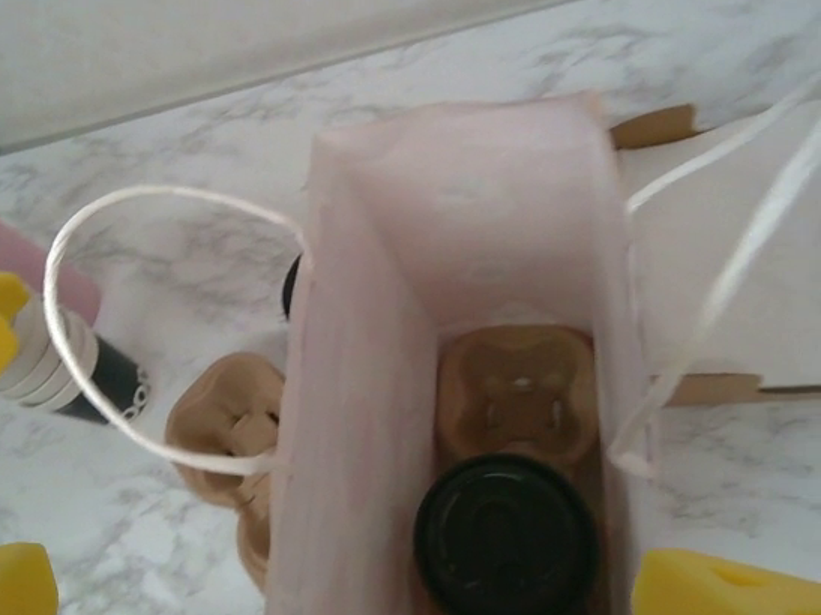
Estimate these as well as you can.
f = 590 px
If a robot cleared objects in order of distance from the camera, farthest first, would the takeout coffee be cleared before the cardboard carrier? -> No
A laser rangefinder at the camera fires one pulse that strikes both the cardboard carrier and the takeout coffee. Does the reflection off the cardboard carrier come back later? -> Yes
